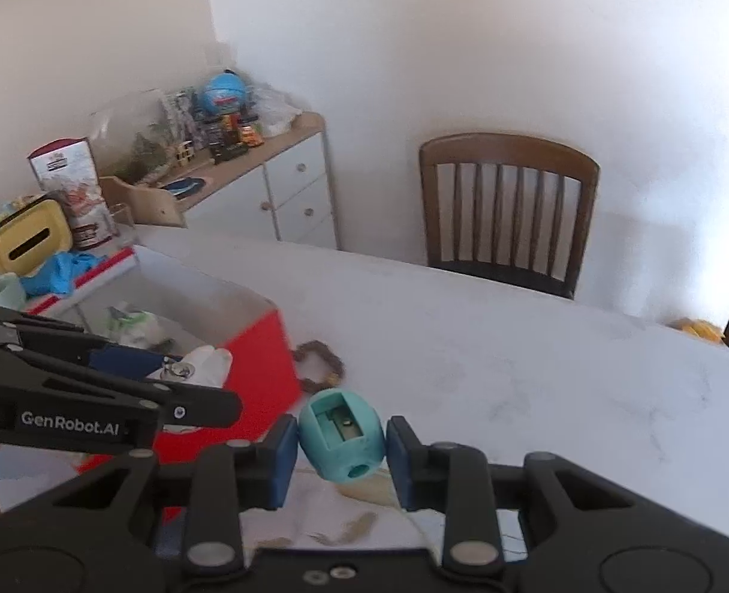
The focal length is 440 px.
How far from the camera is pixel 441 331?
1.612ft

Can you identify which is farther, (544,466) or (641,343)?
(641,343)

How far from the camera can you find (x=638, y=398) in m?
0.379

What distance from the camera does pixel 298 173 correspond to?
1186 mm

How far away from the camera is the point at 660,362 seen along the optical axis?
1.350ft

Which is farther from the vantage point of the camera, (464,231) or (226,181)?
(464,231)

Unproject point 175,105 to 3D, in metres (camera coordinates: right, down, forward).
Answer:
(-0.512, -0.532, 1.075)

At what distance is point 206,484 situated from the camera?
2.92 inches

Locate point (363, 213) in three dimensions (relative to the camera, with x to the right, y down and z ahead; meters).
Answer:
(-0.002, -0.260, 1.387)

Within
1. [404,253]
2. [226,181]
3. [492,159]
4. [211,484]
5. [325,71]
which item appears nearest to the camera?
[211,484]

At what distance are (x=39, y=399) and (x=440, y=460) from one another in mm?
116

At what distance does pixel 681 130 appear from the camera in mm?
839

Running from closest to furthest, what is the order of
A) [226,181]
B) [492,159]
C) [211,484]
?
[211,484] < [226,181] < [492,159]

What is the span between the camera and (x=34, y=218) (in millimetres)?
661

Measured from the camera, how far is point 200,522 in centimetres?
6.1

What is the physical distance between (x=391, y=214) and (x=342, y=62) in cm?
48.1

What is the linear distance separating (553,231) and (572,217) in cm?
6.3

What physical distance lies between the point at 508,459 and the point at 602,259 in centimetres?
98.4

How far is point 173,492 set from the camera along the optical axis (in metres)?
0.081

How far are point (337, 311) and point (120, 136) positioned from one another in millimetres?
774

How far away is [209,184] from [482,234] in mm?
714

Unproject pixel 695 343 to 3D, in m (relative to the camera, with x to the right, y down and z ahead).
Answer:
(0.399, 0.049, 0.426)

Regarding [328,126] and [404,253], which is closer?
[328,126]
